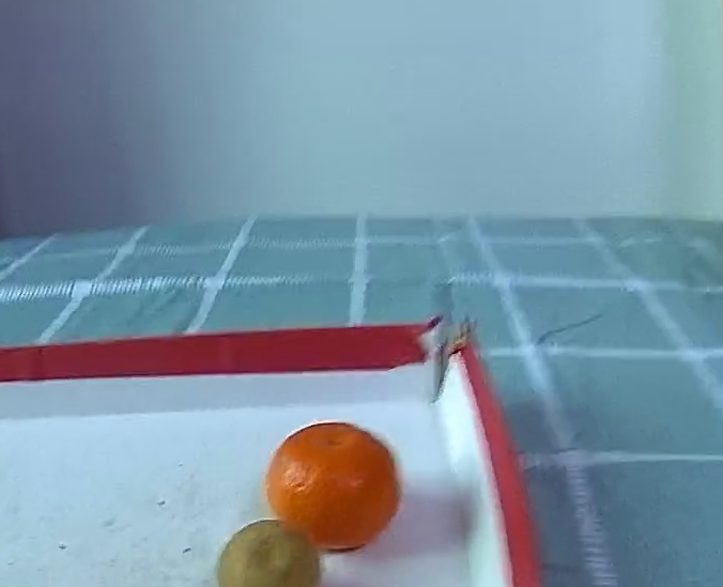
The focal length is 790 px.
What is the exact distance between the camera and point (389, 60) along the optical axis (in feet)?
3.59

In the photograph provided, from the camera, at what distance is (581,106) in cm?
103.7

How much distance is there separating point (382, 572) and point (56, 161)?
1208 mm

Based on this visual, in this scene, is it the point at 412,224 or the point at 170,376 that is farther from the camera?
the point at 412,224

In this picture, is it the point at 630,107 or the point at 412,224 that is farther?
the point at 630,107

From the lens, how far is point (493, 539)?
23.2 cm

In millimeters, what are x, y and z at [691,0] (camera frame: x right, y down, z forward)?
(448, -387, 939)

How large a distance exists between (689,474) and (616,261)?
0.27m

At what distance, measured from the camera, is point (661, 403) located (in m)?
0.35

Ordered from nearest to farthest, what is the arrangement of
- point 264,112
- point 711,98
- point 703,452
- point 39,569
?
point 39,569 < point 703,452 < point 711,98 < point 264,112

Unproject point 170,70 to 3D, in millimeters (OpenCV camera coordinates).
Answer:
(-277, -350, 1181)

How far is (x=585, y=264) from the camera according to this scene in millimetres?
539

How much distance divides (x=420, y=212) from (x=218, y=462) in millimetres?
880

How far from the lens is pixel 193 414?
1.094 ft

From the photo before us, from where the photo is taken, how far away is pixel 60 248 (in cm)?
62.2

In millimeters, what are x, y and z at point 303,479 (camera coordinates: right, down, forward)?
(-17, 57, 244)

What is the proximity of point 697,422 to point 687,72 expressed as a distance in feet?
2.58

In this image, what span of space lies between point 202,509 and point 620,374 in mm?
214

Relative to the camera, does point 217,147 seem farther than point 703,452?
Yes

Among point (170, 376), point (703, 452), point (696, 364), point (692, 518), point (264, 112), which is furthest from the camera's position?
point (264, 112)

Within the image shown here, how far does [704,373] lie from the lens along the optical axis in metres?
0.38

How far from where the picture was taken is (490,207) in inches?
44.03
